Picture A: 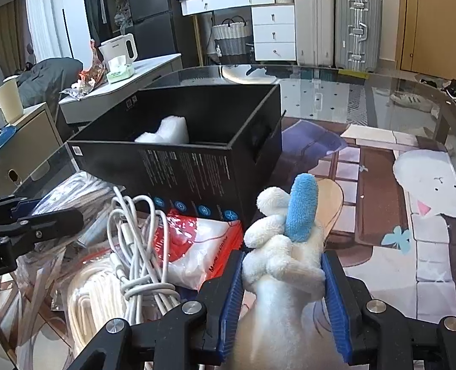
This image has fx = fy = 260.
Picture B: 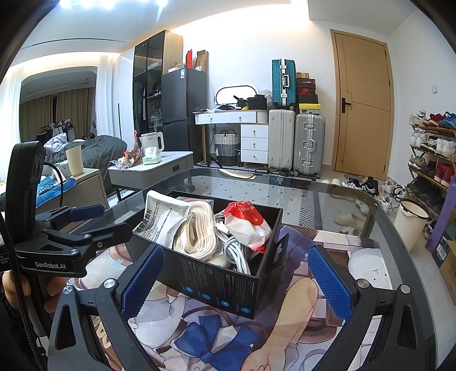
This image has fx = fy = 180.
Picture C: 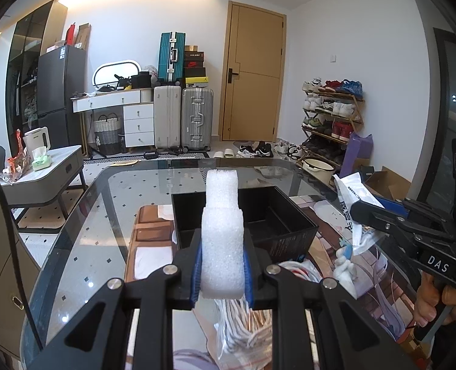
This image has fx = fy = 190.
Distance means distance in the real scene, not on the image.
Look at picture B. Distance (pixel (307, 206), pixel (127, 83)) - 138 inches.
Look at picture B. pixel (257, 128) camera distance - 76 inches.
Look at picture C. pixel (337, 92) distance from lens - 52 inches.
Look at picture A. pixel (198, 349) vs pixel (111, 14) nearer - Pixel (198, 349).
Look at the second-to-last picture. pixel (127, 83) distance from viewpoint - 87 inches.
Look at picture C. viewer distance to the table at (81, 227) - 10 inches.
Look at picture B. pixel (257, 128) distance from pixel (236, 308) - 80 inches.
